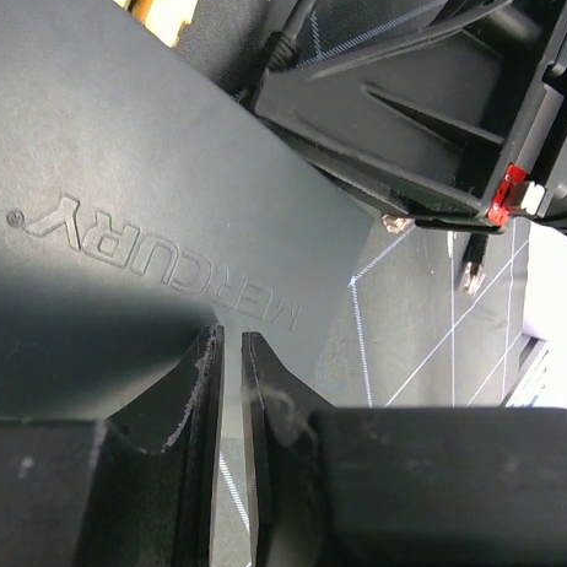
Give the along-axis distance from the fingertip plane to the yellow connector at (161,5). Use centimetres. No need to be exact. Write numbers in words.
Five centimetres.

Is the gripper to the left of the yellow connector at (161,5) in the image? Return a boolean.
False

